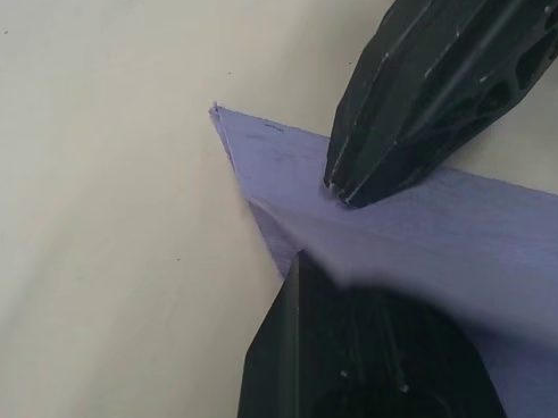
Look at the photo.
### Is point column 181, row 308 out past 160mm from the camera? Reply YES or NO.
NO

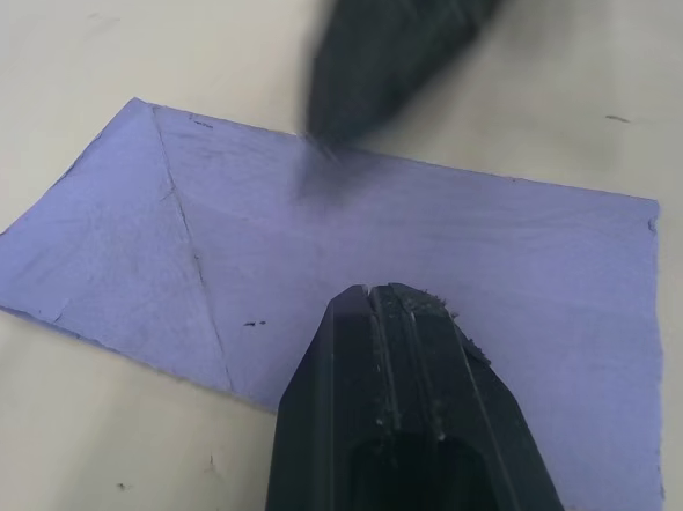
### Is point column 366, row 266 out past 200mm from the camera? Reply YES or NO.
NO

